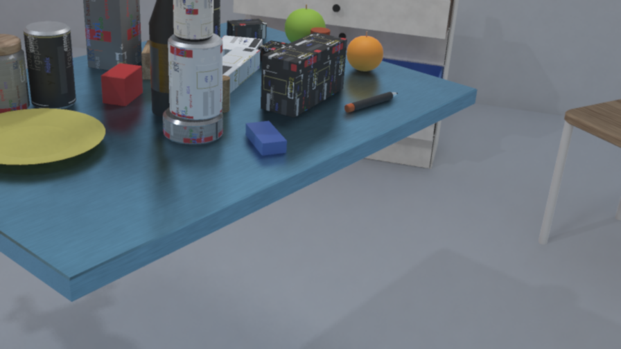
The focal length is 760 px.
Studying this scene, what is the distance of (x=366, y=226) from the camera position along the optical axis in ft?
8.362

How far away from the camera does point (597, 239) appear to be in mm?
2556

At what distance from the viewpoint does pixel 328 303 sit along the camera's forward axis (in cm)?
214.6

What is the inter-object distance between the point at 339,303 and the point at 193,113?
120.8cm

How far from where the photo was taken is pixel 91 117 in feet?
3.633

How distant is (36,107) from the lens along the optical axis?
116.4 centimetres

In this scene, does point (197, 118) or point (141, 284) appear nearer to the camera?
point (197, 118)

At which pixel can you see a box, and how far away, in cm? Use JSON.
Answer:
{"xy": [302, 73], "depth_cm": 117.3}

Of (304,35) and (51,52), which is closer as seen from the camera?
(51,52)

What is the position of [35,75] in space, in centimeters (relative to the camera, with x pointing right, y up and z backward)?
(-40.8, 14.7, -113.1)

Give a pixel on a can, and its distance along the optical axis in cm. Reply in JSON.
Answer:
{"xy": [50, 64], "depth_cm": 112.2}

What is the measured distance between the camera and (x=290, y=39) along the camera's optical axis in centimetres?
150.3

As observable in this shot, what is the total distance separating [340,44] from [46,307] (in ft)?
4.070

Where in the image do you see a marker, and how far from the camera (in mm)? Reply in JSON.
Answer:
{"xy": [369, 102], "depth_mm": 1243}

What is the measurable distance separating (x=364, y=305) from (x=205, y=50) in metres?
1.282

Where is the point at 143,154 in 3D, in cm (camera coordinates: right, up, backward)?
(-22.7, 2.7, -103.8)

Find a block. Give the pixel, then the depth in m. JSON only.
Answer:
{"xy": [265, 138], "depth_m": 1.066}

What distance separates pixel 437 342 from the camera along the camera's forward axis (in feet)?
6.624

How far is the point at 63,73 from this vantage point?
1139mm

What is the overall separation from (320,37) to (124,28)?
0.336 metres

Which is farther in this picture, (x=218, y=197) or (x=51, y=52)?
(x=51, y=52)
